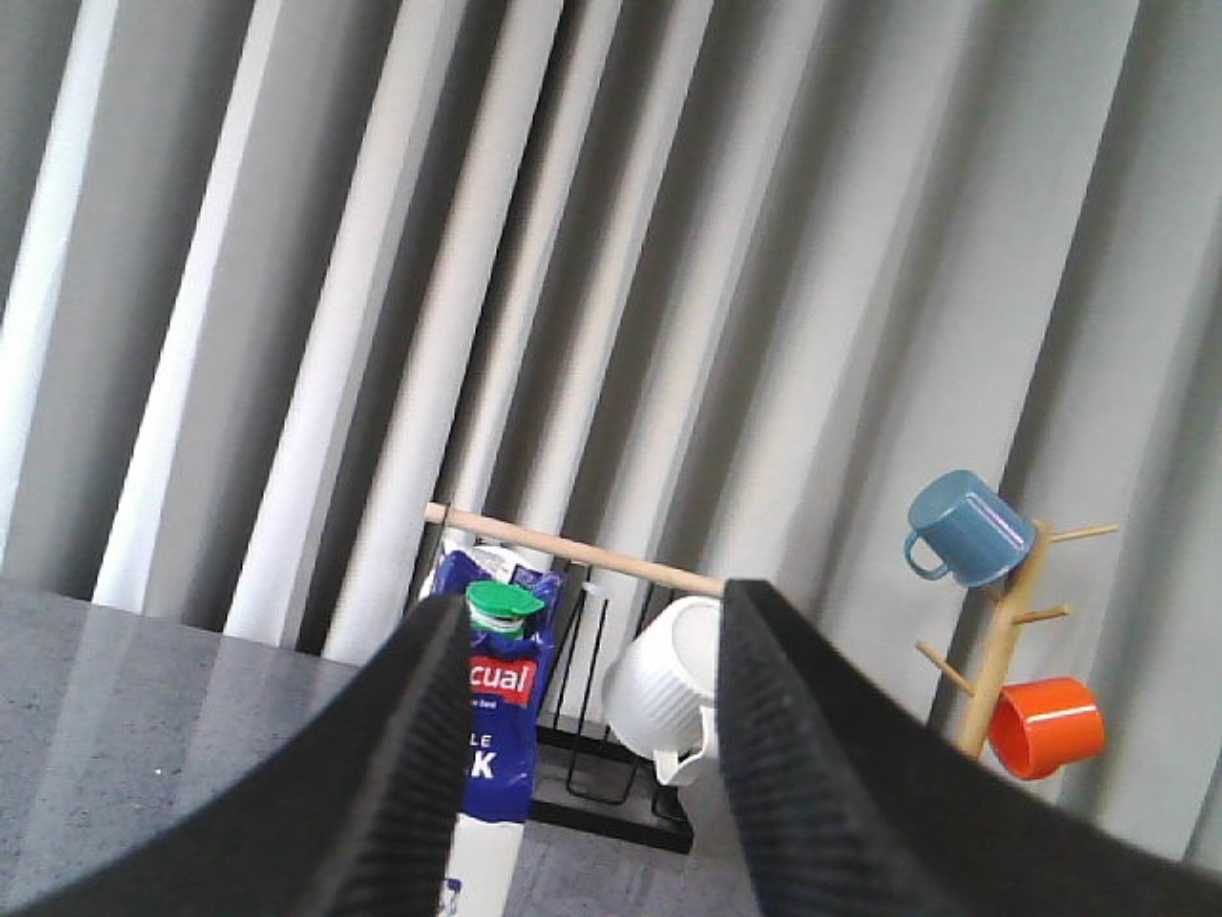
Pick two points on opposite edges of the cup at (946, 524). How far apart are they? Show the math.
Real span ≈ 9.3 cm
Edge pixels: (915, 498), (1005, 573)
Apparent span = sqrt((1005 - 915)^2 + (573 - 498)^2) = 117 px
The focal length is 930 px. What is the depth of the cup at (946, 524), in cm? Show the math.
Distance = focal length * real span / apparent span = 930 * 9.3 / 117 = 73.9 cm
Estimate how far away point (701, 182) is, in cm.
85.4
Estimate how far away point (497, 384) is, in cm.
82.3
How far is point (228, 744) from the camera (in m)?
0.613
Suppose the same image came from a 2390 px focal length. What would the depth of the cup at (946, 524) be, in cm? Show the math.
Distance = focal length * real span / apparent span = 2390 * 9.3 / 117 = 190.0 cm
